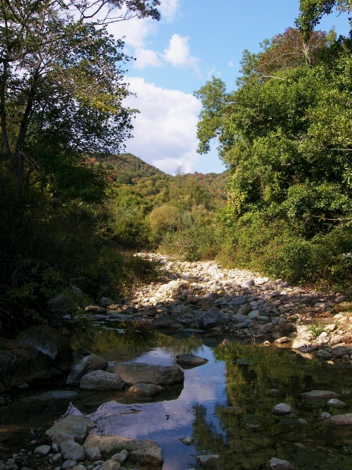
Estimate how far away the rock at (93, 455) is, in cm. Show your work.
Edges: (85, 454), (101, 454)
Real span ≈ 15.6 cm
Apparent span = 101 − 85 = 16 px
Focal length ≈ 460 px
Depth = focal length × real span ÷ apparent span = 460 × 15.6 ÷ 16 = 448.5 cm
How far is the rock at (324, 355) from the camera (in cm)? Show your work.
Edges: (317, 351), (331, 357)
Real span ≈ 29.2 cm
Apparent span = √((331 − 317)² + (357 − 351)²) = 15 px
Depth = focal length × real span ÷ apparent span = 460 × 29.2 ÷ 15 = 895.5 cm
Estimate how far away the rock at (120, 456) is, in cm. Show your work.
Edges: (111, 459), (127, 451)
Real span ≈ 17.3 cm
Apparent span = √((127 − 111)² + (459 − 451)²) = 18 px
Depth = focal length × real span ÷ apparent span = 460 × 17.3 ÷ 18 = 442.1 cm
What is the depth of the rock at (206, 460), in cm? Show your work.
Edges: (196, 458), (219, 458)
Real span ≈ 22.0 cm
Apparent span = 219 − 196 = 23 px
Depth = focal length × real span ÷ apparent span = 460 × 22.0 ÷ 23 = 440.0 cm
